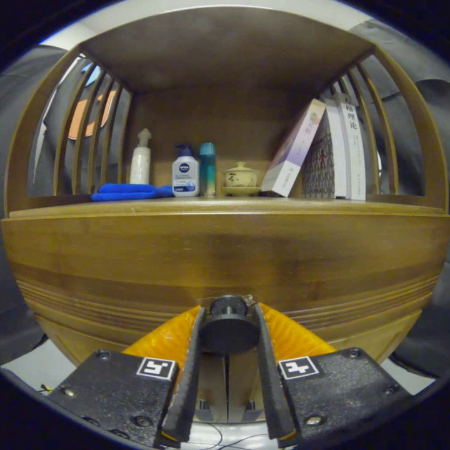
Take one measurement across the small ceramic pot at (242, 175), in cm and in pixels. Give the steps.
Actual size: about 7.1 cm
Opposite edges: (224, 174), (258, 174)
Size in pixels = 258 - 224 = 34 px
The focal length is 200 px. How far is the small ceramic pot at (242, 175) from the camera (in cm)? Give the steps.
Depth = focal length * actual size / size in pixels = 200 * 7.1 / 34 = 41.8 cm
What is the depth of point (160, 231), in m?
0.130
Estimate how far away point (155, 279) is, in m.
0.135
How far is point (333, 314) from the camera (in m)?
0.145
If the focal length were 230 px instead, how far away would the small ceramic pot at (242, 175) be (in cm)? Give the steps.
Depth = focal length * actual size / size in pixels = 230 * 7.1 / 34 = 48.0 cm
